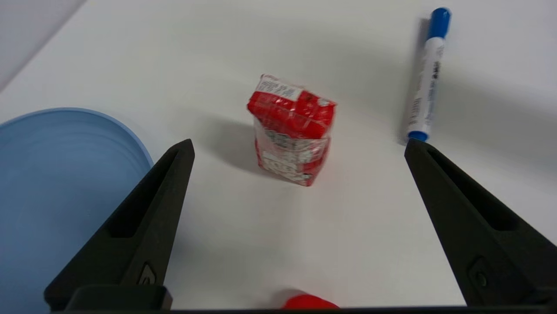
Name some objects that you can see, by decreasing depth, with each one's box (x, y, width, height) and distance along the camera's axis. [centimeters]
- blue plastic bowl: [0, 108, 153, 205]; 24.3 cm
- blue and white marker: [407, 8, 44, 133]; 22.0 cm
- red and white package: [248, 74, 88, 112]; 15.3 cm

